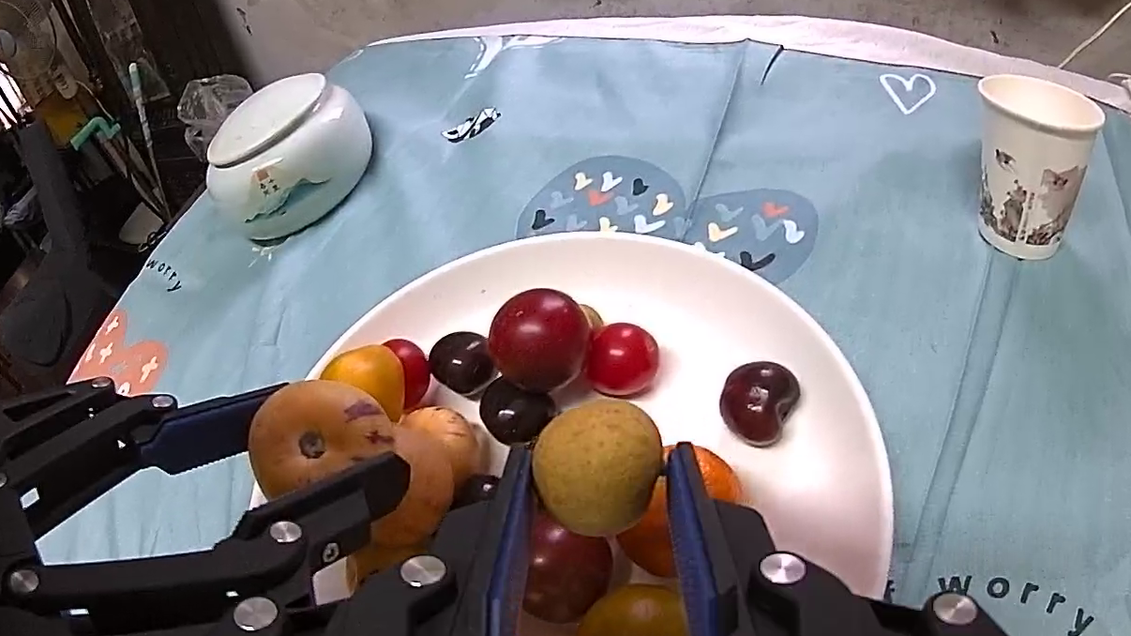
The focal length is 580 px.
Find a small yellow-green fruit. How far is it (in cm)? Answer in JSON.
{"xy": [599, 463], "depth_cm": 10.7}
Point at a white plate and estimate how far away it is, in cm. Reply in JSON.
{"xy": [838, 416], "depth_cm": 19.7}
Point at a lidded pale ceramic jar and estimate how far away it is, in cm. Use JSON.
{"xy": [290, 163], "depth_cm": 34.0}
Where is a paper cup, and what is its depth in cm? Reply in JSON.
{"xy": [1035, 168], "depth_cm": 21.2}
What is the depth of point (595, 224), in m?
0.326
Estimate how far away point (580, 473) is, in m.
0.107
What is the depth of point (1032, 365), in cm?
21.1
